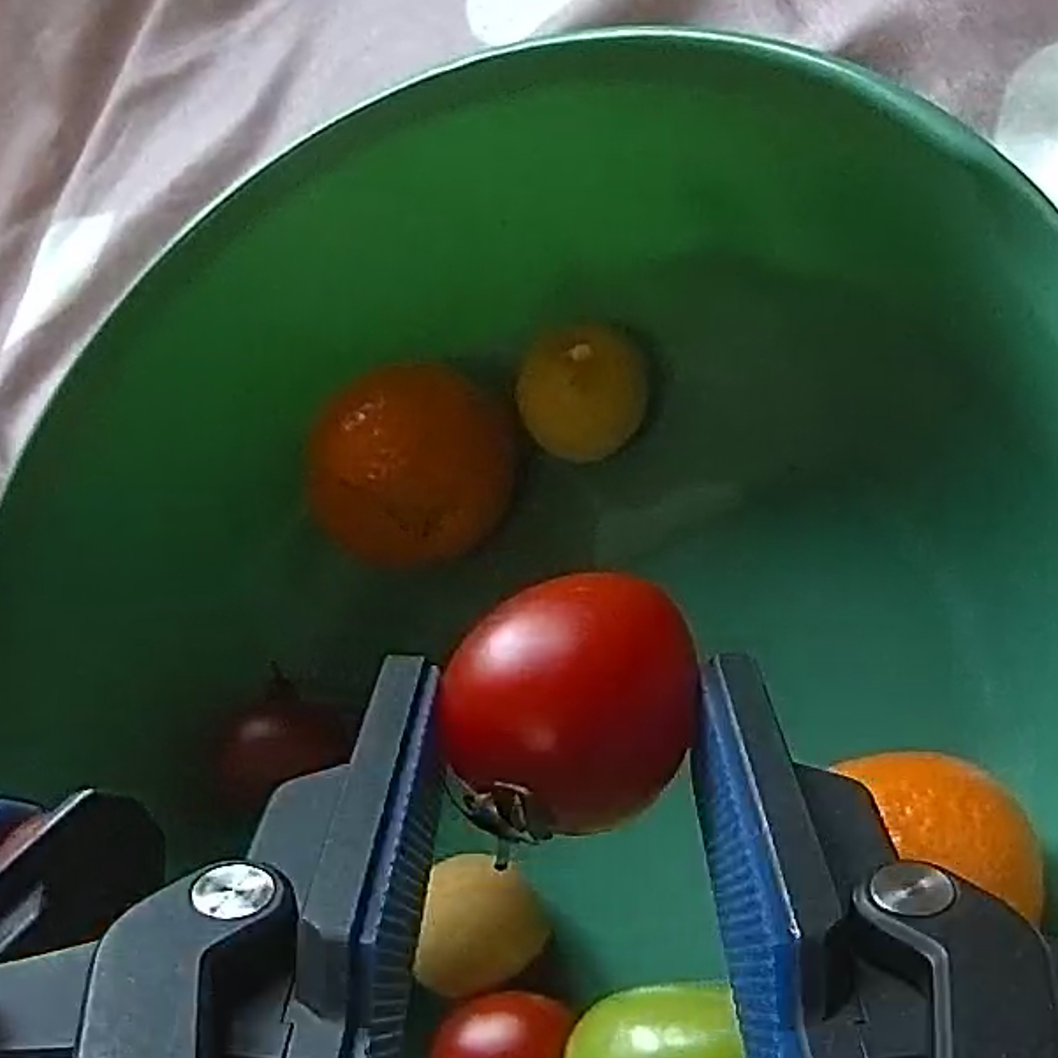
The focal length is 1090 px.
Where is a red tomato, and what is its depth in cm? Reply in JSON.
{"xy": [571, 697], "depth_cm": 11.1}
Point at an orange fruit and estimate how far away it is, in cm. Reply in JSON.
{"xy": [414, 451], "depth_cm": 20.8}
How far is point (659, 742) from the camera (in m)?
0.113
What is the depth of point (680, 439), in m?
0.216
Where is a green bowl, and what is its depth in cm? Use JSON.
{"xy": [903, 476], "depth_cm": 18.7}
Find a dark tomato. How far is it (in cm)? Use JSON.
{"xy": [277, 738], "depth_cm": 20.9}
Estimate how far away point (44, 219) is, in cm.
39.2
